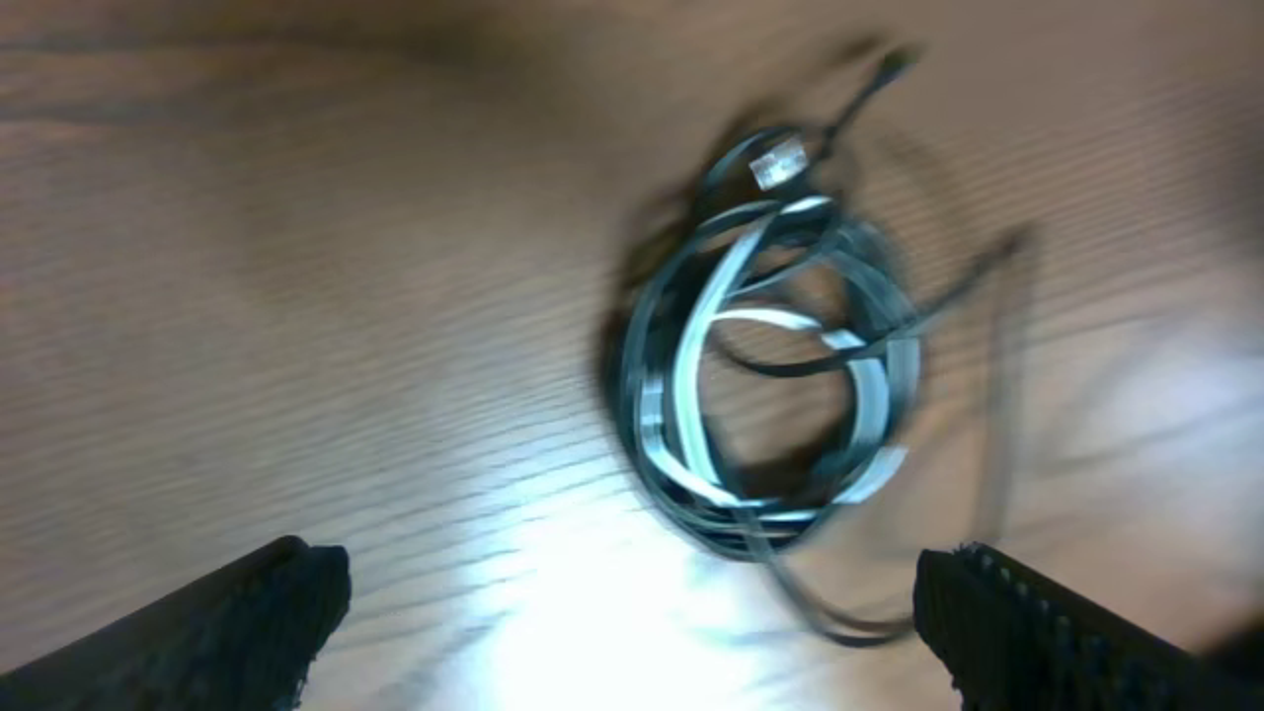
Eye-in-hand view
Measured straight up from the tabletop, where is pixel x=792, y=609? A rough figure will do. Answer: ~0.00 m
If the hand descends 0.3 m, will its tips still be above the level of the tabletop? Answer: no
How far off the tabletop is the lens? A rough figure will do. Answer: ~0.22 m
